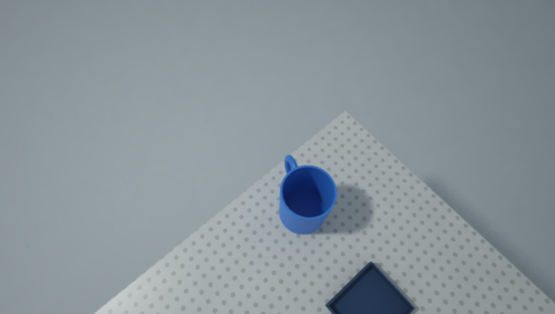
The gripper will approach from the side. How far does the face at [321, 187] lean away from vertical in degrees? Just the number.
0
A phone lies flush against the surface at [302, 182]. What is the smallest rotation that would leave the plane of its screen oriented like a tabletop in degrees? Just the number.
90
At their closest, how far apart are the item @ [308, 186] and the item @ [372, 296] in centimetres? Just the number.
8.8
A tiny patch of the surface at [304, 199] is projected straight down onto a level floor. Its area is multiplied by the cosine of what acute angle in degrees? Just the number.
0
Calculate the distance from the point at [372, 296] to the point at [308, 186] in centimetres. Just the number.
18.9
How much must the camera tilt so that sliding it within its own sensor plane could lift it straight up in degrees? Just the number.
67
